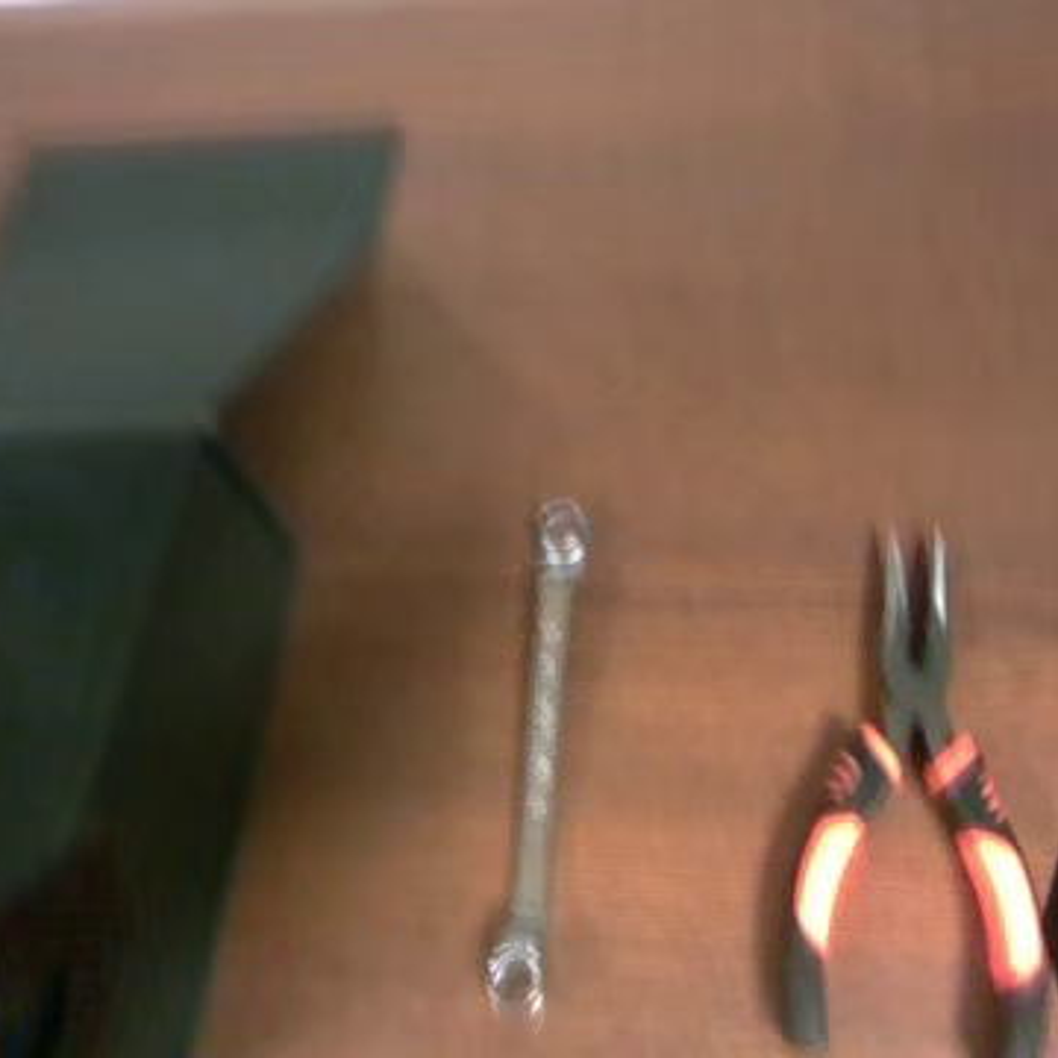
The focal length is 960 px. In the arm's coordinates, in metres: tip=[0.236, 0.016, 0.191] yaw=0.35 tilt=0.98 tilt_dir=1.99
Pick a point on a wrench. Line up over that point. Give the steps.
Wrench: at (518, 956)
Where the gripper would land: (650, 1022)
Gap right in the picture ≈ -0.039 m
Gap up in the picture ≈ 0.016 m
Picture right, in the arm's axes = (cos(yaw), sin(yaw)) = (cos(0.35), sin(0.35)) = (0.939, 0.343)
Picture up, in the arm's axes = (-sin(yaw), cos(yaw)) = (-0.343, 0.939)
Move = gap right × picture right + gap up × picture up = -0.039 × (0.939, 0.343) + 0.016 × (-0.343, 0.939) = (-0.042, 0.002) m
Goal = tip + move = (0.236, 0.016) + (-0.042, 0.002) = (0.194, 0.018) m
Length of the move = √((-0.042)² + 0.002²) = 0.042 m
Lined up before the move (within 0.02 m)? 0.042 ≥ 0.02, so no
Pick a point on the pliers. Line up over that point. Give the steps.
Pliers: at (918, 736)
Where the gripper would land: (650, 1022)
Gap right in the picture ≈ 0.084 m
Gap up in the picture ≈ 0.079 m
Picture right, in the arm's axes = (cos(yaw), sin(yaw)) = (cos(0.35), sin(0.35)) = (0.939, 0.343)
Picture up, in the arm's axes = (-sin(yaw), cos(yaw)) = (-0.343, 0.939)
Move = gap right × picture right + gap up × picture up = 0.084 × (0.939, 0.343) + 0.079 × (-0.343, 0.939) = (0.052, 0.103) m
Goal = tip + move = (0.236, 0.016) + (0.052, 0.103) = (0.288, 0.119) m
Length of the move = √(0.052² + 0.103²) = 0.115 m
Lined up before the move (within 0.02 m)? 0.115 ≥ 0.02, so no
